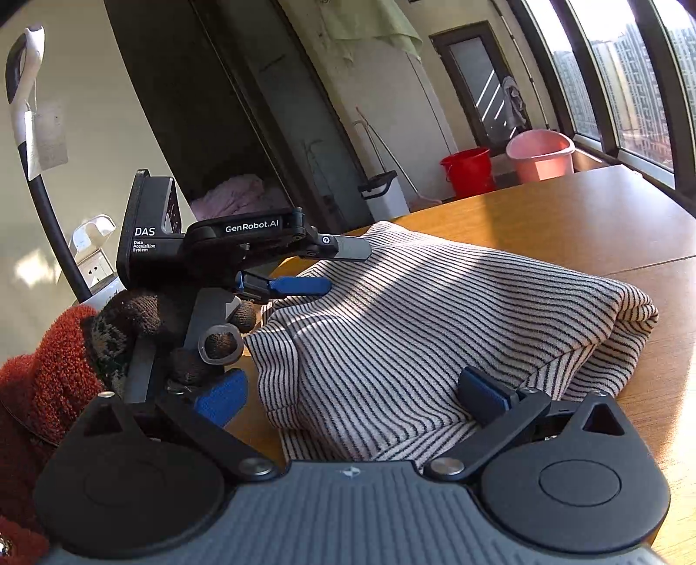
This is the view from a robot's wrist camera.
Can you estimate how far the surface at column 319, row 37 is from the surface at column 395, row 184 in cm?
124 cm
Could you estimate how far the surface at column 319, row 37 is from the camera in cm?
172 cm
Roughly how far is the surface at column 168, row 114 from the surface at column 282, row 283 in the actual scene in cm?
173 cm
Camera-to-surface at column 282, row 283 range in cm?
31 cm
